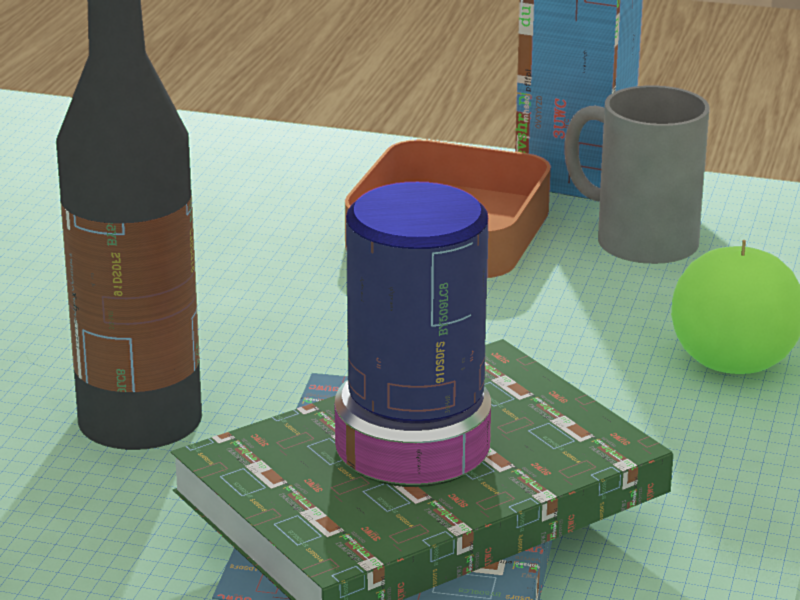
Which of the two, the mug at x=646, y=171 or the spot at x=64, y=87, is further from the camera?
The spot at x=64, y=87
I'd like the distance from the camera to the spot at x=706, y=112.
Approx. 1.46 metres
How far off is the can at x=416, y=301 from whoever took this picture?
Approx. 1.09 metres
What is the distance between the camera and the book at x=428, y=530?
Approx. 1.10 metres
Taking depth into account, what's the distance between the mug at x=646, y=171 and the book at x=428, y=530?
Approx. 0.44 metres
